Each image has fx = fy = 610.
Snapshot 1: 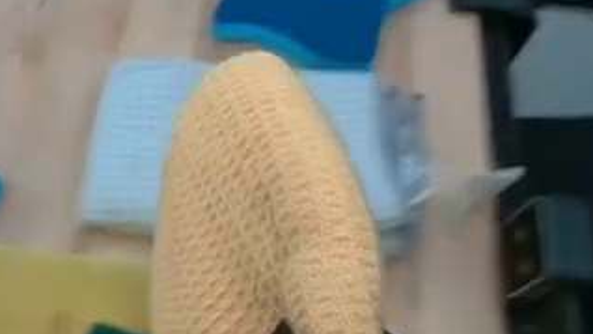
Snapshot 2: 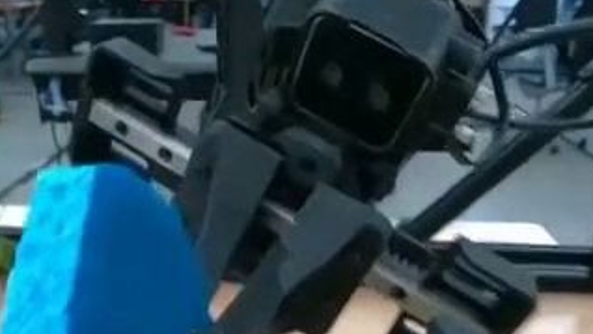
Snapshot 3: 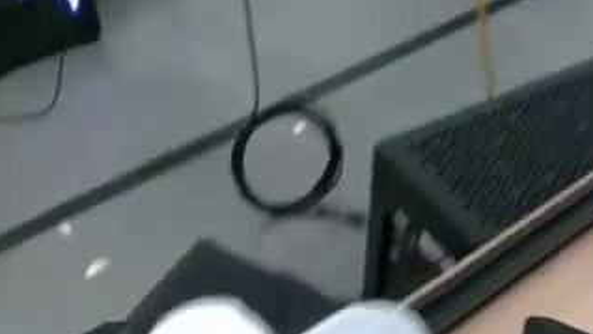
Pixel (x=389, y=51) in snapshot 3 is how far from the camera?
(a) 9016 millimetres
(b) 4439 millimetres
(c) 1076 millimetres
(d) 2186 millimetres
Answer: (d) 2186 millimetres
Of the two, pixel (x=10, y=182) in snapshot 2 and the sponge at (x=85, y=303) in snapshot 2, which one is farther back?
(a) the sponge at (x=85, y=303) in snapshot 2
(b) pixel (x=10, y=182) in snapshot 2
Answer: (b) pixel (x=10, y=182) in snapshot 2
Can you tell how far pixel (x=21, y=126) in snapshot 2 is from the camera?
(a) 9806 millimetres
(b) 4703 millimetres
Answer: (b) 4703 millimetres
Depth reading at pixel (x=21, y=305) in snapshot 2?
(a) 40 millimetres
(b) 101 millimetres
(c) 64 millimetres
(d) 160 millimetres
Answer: (b) 101 millimetres
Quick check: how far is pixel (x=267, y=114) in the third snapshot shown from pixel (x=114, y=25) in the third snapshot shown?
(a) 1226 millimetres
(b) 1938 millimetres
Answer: (a) 1226 millimetres
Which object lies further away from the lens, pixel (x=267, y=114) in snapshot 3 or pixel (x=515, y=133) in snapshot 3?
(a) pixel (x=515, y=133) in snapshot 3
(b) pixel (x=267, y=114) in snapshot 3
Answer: (b) pixel (x=267, y=114) in snapshot 3
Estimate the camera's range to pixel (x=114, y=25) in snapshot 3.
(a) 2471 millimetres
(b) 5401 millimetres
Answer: (a) 2471 millimetres
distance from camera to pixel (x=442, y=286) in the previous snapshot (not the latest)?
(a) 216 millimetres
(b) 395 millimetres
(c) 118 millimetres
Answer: (a) 216 millimetres
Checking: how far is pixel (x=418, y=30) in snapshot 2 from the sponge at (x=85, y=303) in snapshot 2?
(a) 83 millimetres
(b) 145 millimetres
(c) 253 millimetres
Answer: (b) 145 millimetres
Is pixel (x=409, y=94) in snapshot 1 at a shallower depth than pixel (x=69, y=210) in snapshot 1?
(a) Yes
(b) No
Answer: (b) No
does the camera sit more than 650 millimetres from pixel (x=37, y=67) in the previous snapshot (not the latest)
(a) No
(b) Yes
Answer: (b) Yes
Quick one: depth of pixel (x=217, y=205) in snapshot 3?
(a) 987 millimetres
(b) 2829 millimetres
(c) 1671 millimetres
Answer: (c) 1671 millimetres
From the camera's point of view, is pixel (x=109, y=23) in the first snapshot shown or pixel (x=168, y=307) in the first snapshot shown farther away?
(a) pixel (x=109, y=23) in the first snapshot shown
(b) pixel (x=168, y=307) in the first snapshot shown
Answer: (a) pixel (x=109, y=23) in the first snapshot shown
